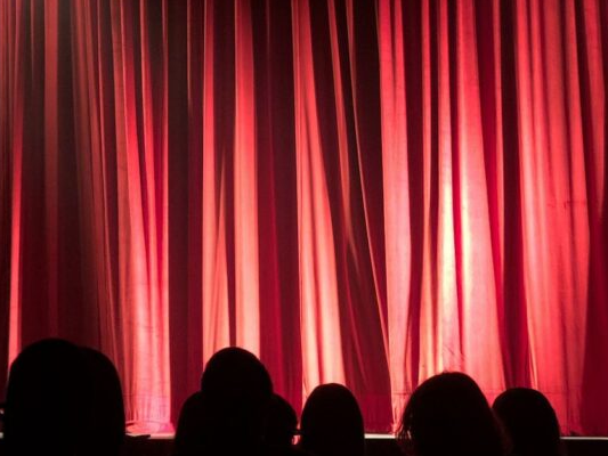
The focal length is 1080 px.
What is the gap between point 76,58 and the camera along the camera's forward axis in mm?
7119

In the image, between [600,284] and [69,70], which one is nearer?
[600,284]

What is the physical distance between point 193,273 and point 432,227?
153cm

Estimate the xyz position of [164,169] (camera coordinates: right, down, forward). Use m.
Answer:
(-0.89, -0.38, 6.91)

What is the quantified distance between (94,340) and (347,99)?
7.29 feet

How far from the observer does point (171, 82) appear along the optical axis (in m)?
7.03

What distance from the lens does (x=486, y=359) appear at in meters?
6.23

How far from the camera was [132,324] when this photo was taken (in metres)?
6.82

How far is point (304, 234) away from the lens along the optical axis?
6.61 m

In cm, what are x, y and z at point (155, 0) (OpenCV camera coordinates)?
(-98, -151, 710)

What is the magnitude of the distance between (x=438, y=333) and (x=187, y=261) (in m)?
1.66

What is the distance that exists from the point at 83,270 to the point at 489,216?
8.58 feet

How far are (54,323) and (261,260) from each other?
1.47m

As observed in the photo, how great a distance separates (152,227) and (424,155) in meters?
1.79

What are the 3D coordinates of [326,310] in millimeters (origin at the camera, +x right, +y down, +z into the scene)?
(137, 499, 6572)

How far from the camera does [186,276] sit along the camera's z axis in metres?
6.89

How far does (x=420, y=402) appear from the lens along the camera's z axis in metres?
2.52

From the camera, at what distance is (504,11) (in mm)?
6453

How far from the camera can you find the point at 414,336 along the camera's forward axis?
252 inches
